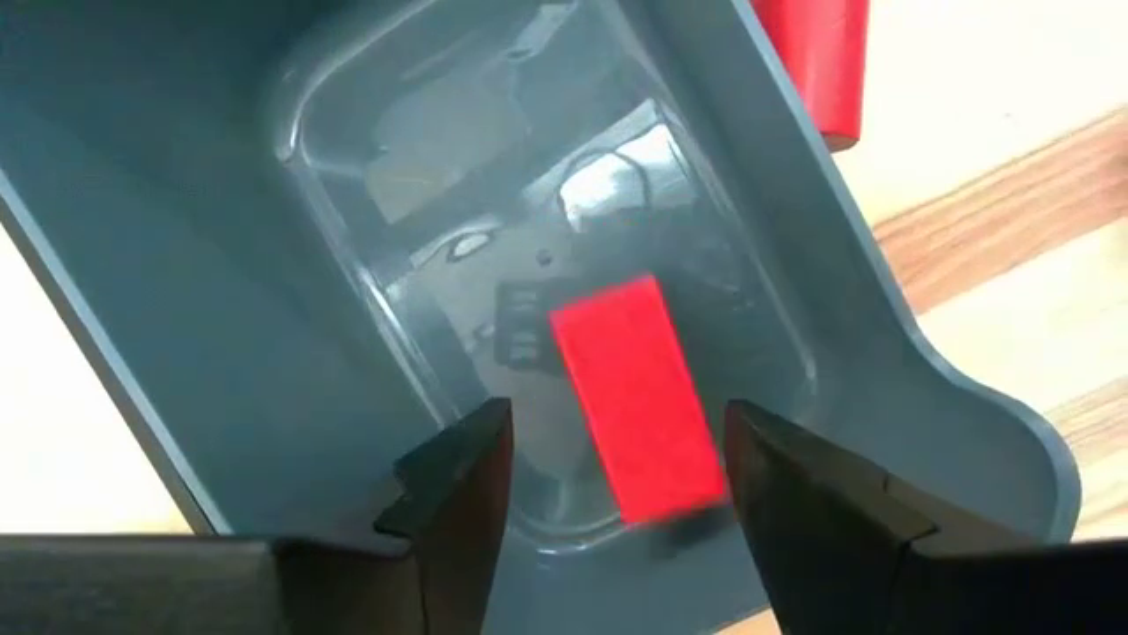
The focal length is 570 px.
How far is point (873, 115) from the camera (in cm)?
16.8
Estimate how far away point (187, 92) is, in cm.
15.4
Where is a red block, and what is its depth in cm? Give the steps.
Position in the image: (638, 397)
Endpoints: (599, 292), (683, 517)
Size in pixels = √((683 − 599)² + (517 − 292)²) = 240 px
True size ≈ 6.2 cm
Distance = focal length × true size / size in pixels = 570 × 6.2 / 240 = 14.7 cm
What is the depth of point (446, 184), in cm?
18.2
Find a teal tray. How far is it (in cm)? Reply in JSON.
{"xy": [178, 212], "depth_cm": 14.3}
